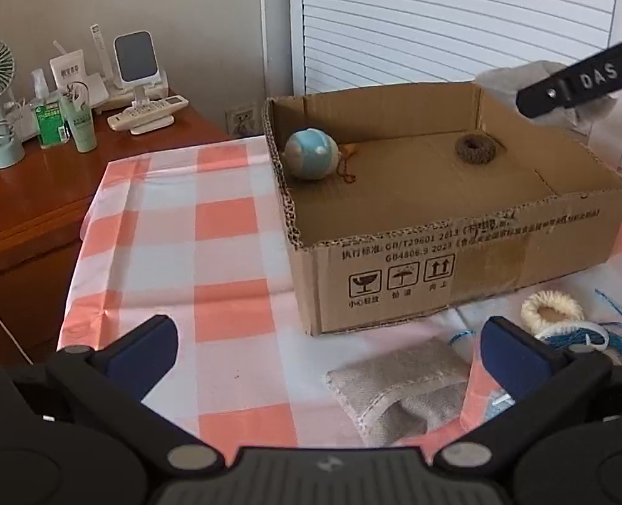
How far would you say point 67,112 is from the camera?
24.01 inches

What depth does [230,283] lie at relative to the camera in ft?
1.148

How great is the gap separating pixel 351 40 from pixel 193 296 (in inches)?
28.53

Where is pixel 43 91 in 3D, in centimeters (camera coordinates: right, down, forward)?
(-42.8, -24.5, 62.1)

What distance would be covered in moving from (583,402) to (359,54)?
89.9 cm

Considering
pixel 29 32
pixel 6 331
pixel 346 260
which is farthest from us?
pixel 29 32

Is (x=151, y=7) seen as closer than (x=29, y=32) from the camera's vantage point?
No

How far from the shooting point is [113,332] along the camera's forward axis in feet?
1.010

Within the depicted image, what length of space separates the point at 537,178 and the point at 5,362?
751 mm

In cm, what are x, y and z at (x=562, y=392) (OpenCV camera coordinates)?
(4.6, 2.7, 7.6)

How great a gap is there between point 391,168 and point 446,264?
0.611ft

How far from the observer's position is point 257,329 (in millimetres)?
316

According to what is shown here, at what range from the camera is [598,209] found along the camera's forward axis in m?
0.286

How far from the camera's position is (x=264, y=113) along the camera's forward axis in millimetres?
418

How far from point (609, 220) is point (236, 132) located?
37.98 inches

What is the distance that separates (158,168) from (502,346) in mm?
447

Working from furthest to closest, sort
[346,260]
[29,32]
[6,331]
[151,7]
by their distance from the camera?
[151,7], [29,32], [6,331], [346,260]

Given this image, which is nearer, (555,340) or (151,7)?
(555,340)

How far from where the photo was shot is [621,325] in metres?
0.288

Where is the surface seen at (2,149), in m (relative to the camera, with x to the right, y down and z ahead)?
(-0.502, -0.153, 0.625)

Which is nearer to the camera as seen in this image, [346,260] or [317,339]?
[346,260]

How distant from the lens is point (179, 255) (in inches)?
14.86

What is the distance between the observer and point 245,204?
1.414 ft
